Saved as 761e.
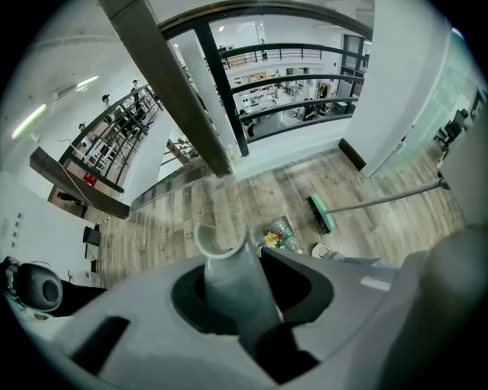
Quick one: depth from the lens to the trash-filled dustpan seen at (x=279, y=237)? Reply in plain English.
The trash-filled dustpan seen at (x=279, y=237) appears at a camera distance of 67.4 centimetres.
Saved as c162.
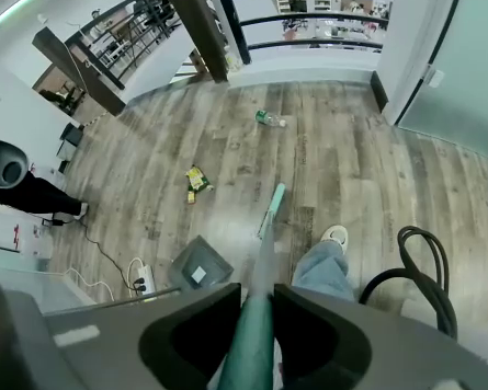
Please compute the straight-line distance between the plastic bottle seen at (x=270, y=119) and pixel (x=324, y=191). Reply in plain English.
The distance of the plastic bottle seen at (x=270, y=119) from pixel (x=324, y=191) is about 51.5 centimetres.
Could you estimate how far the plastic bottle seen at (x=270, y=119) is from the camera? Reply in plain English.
The z-distance from the camera to the plastic bottle seen at (x=270, y=119) is 91.0 centimetres.
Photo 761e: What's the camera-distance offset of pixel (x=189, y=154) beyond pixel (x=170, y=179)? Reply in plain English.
Pixel (x=189, y=154) sits deeper in the scene than pixel (x=170, y=179), by 269.9 centimetres.
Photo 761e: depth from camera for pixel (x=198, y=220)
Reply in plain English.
Pixel (x=198, y=220) sits 85.5 centimetres from the camera.
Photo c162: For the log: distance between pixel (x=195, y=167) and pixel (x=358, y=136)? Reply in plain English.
In the real scene, pixel (x=195, y=167) and pixel (x=358, y=136) are separated by 91.3 centimetres, point to point.
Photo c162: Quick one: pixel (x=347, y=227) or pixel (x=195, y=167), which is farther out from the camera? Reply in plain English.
Looking at pixel (x=195, y=167) and pixel (x=347, y=227), the one further back is pixel (x=195, y=167).
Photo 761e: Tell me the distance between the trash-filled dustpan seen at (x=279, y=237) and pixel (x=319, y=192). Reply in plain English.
The distance separating the trash-filled dustpan seen at (x=279, y=237) and pixel (x=319, y=192) is roughly 42.3 centimetres.
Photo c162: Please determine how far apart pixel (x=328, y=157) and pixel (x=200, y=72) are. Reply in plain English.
Pixel (x=200, y=72) lies at a distance from pixel (x=328, y=157) of about 366.9 centimetres.
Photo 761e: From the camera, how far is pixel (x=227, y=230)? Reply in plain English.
The depth at pixel (x=227, y=230) is 77.1 centimetres.
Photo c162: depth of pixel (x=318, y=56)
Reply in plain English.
From where the picture was taken, pixel (x=318, y=56) is about 90.1 centimetres away.
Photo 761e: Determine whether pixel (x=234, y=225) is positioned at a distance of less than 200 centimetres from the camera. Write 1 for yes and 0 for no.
1
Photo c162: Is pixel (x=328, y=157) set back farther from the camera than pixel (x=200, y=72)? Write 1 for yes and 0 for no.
0
